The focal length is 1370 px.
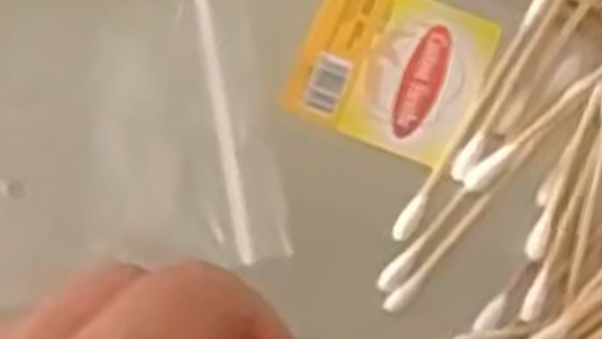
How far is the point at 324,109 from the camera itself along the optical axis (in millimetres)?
328

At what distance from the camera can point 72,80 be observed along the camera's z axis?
328mm

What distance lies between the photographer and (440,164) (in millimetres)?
323

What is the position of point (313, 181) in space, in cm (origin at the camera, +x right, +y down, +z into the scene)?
(0.3, 0.3, 32.3)

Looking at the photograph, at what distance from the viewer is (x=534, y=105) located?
0.323 meters

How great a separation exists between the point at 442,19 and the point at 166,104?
0.230 feet

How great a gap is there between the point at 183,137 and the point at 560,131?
8.9 cm

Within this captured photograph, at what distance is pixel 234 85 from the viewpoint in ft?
1.072

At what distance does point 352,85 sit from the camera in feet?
1.082

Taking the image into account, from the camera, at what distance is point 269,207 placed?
0.320 meters

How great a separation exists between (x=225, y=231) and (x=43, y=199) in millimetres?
45

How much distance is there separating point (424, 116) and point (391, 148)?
11mm

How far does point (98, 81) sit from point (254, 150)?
0.137ft

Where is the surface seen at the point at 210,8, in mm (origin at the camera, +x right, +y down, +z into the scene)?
(-22, -39, 331)

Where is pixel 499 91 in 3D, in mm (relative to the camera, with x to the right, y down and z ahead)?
(47, -19, 326)

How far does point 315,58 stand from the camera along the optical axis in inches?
13.02

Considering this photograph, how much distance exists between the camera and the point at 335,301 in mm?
316

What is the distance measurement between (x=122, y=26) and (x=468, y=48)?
0.276 feet
